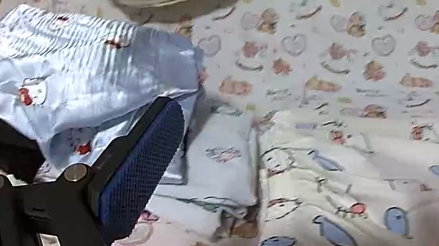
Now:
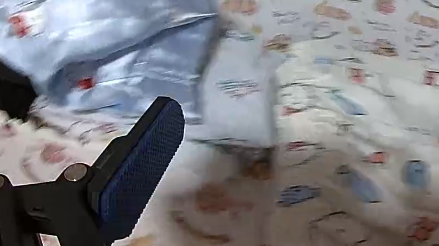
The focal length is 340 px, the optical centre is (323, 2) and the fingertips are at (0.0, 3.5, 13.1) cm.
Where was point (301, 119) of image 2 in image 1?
[283, 179]
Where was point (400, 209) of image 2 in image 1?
out of view
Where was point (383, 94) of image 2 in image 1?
[365, 151]
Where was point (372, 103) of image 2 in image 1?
[352, 160]
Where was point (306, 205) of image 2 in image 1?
out of view
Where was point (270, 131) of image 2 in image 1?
[254, 191]
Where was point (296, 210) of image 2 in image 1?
out of view
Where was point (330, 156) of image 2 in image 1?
[309, 209]
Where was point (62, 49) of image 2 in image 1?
[62, 116]
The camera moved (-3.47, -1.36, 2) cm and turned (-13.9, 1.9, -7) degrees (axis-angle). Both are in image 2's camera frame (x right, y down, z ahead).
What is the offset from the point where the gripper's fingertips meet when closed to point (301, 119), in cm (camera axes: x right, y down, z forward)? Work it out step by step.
Match in image 1: (283, 179)
Lens distortion: too large to triangulate
Depth ≈ 22.3 cm
Right of the camera ≈ -1.5 cm
Down from the camera ≈ 8.1 cm
Offset = (right, down, depth) - fingertips = (-1.5, 8.1, 22.3) - (0.0, 3.5, 13.1) = (-1.5, 4.6, 9.2) cm
Between the fingers? no
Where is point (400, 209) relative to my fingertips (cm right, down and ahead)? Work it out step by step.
Match in image 1: out of view, so can't triangulate
Depth ≈ 18.1 cm
Right of the camera ≈ 4.9 cm
Down from the camera ≈ 13.1 cm
Offset = (right, down, depth) - fingertips = (4.9, 13.1, 18.1) - (0.0, 3.5, 13.1) = (4.9, 9.6, 5.0) cm
Between the fingers? no
